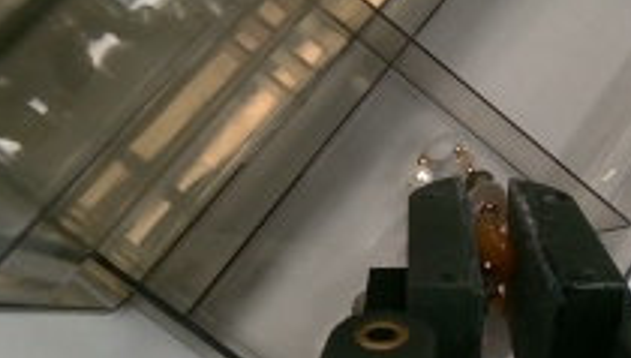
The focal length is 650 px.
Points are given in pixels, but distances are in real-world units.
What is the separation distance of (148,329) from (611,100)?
0.12m

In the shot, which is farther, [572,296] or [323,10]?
[323,10]

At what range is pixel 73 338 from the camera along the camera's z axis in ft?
0.47

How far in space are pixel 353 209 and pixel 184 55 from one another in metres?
0.07

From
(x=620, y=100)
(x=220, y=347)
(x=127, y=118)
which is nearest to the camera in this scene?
(x=127, y=118)

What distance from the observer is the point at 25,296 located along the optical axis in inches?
3.72

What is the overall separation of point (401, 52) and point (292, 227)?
0.160 ft

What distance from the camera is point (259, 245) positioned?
14.7cm

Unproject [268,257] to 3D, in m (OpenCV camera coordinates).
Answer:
(-0.010, 0.017, 0.146)

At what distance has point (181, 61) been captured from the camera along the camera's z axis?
8.9cm

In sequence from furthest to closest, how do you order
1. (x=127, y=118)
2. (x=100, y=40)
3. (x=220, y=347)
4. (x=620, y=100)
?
(x=620, y=100) > (x=220, y=347) > (x=127, y=118) > (x=100, y=40)

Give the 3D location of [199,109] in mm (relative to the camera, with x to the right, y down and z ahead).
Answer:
(-25, -15, 151)

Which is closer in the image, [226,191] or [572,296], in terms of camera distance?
[572,296]

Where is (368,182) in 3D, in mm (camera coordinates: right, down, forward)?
(13, 1, 151)

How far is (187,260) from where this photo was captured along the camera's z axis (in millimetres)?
144

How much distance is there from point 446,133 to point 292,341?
0.06m

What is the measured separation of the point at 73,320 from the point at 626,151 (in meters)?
0.14

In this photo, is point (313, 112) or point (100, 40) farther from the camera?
point (313, 112)

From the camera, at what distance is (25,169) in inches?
2.73

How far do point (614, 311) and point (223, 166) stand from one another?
0.10m

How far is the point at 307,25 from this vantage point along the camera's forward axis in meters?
0.16

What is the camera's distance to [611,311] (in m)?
0.07

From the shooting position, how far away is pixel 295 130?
0.15 metres
